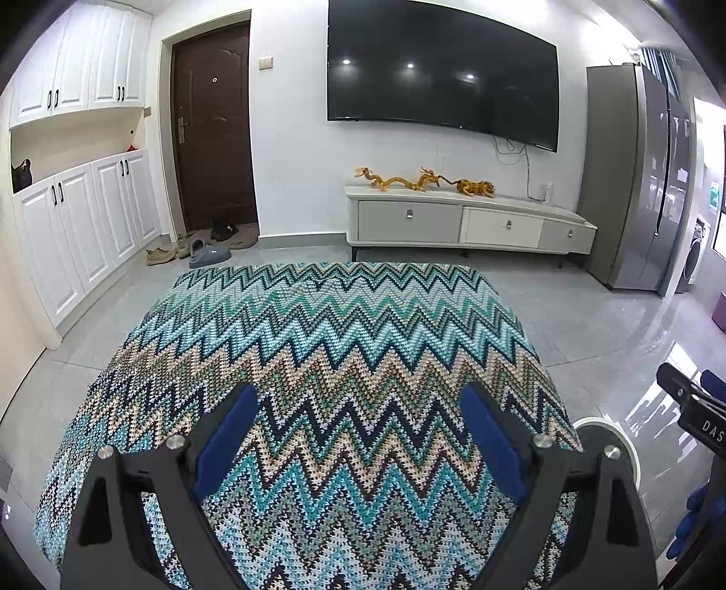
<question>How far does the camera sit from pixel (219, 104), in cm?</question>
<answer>166.9 centimeters</answer>
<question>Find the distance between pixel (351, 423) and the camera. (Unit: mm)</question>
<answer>242 millimeters</answer>
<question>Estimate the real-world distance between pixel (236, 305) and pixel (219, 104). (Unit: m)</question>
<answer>2.331 meters</answer>
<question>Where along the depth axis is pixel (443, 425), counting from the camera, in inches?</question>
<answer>9.3 inches</answer>
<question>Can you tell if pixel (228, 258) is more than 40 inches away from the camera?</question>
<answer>yes</answer>
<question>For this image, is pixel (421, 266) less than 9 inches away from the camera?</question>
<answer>no</answer>
